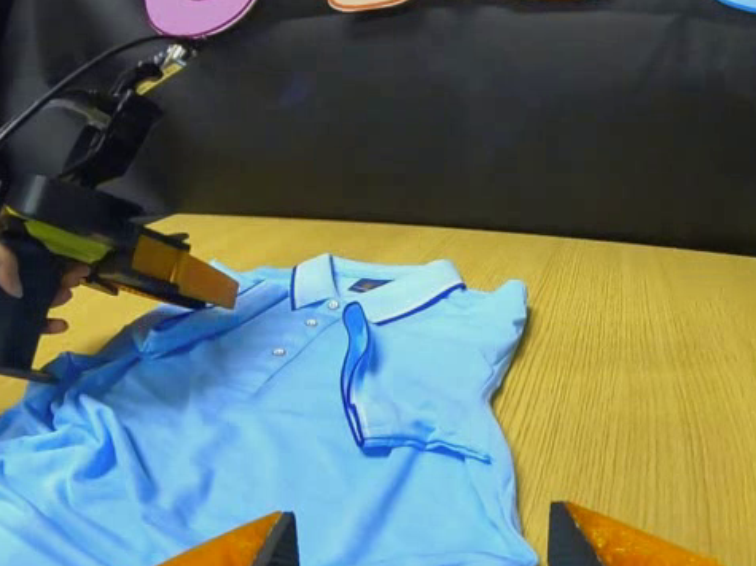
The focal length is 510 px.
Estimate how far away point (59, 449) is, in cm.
24.5
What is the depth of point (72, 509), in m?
0.210
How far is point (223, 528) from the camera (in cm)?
21.7
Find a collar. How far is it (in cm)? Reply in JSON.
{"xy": [422, 282], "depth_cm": 47.5}
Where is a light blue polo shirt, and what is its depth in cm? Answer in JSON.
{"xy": [295, 401], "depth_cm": 31.9}
